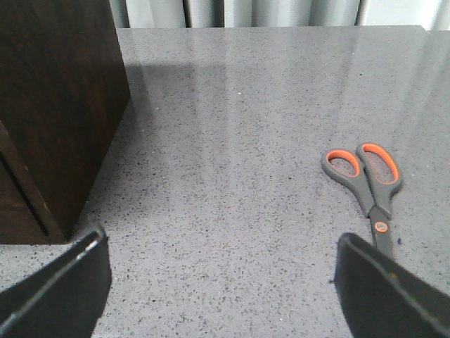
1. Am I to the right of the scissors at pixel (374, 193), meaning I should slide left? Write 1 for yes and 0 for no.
0
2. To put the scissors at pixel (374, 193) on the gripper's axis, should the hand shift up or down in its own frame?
down
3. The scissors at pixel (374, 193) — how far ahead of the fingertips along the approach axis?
8.0 in
